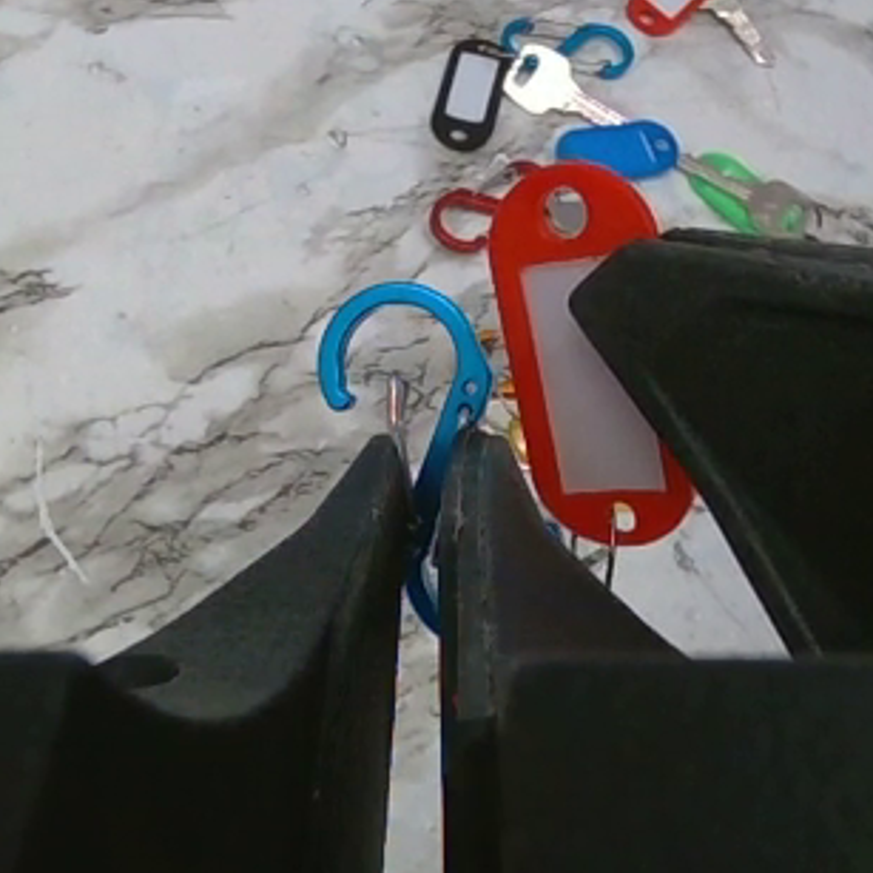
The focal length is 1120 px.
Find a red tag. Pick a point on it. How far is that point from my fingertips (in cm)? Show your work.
Where the fingertips would meet: at (431, 461), depth ≈ 14.9 cm
Red tag: at (609, 479), depth ≈ 14.4 cm
Forward = object depth - fingertip depth = 14.4 - 14.9 = -0.5 cm
Right of the fingertips ≈ 2.3 cm
Down from the fingertips ≈ 0.2 cm
Distance = sqrt(forward^2 + right^2 + down^2) = sqrt((-0.5)^2 + 2.3^2 + 0.2^2) = 2.4 cm
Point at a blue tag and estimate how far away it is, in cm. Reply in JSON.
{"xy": [635, 149], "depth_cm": 39.9}
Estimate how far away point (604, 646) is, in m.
0.08
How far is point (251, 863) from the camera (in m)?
0.05
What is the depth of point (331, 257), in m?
0.36
